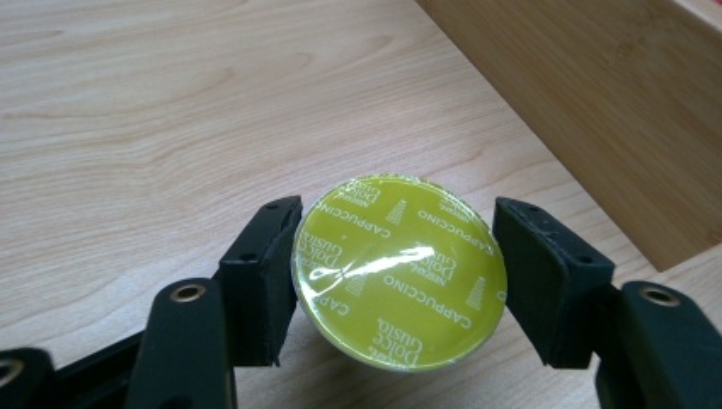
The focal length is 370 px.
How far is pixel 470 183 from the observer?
165mm

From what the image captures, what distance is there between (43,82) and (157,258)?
0.116m

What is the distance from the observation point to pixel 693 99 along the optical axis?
119mm

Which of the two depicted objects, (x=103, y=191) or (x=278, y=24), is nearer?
(x=103, y=191)

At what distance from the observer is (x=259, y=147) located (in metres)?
0.165

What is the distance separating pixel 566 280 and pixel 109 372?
0.261ft

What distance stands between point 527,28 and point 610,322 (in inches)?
5.94

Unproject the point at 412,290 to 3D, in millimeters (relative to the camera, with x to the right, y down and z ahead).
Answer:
(10, 17, 74)

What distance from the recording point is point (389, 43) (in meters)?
0.214

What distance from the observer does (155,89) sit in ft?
0.585

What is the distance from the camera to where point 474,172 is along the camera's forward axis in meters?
0.168

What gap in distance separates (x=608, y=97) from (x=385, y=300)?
13.2 cm

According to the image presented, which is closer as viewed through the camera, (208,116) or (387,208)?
(387,208)

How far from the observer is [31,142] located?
0.156m

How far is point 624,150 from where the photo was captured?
145mm

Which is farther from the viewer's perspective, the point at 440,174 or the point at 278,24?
the point at 278,24

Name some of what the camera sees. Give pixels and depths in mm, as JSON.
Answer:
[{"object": "yellow-green cappuccino capsule", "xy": [397, 271], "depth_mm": 76}]

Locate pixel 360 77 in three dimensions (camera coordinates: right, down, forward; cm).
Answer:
(-0.1, -6.8, 19.6)
